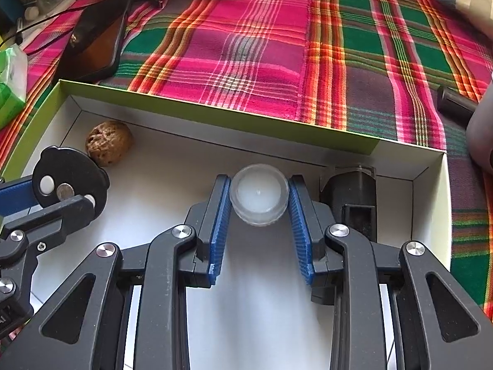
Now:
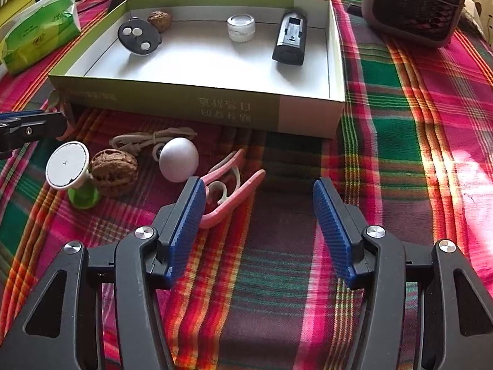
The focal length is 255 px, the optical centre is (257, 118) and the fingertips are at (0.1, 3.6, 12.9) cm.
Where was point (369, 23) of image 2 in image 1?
[473, 156]
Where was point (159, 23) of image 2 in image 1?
[103, 159]
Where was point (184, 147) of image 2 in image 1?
out of view
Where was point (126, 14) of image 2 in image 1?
[66, 104]
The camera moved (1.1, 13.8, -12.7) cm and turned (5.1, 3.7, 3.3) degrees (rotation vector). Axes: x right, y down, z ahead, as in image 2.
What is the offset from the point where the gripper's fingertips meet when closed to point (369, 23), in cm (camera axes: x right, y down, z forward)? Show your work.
Match in image 1: (473, 156)
Lens distortion: too large to triangulate
Depth: about 25.5 cm
Right of the camera: about 12.7 cm
Down from the camera: about -10.8 cm
Offset = (right, down, depth) - fingertips = (12.7, -10.8, 25.5) - (0.1, 3.6, 12.9) = (12.6, -14.4, 12.6) cm
If I closed now, would that point be between the fingertips? no
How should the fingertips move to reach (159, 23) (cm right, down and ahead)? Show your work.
Match in image 1: (103, 159)
Lens distortion: too large to triangulate
Depth: about 24.2 cm
Right of the camera: about -10.4 cm
Down from the camera: about -10.0 cm
Offset = (right, down, depth) - fingertips = (-10.4, -10.0, 24.2) - (0.1, 3.6, 12.9) = (-10.5, -13.6, 11.3) cm
If I closed now, would that point be between the fingertips? no
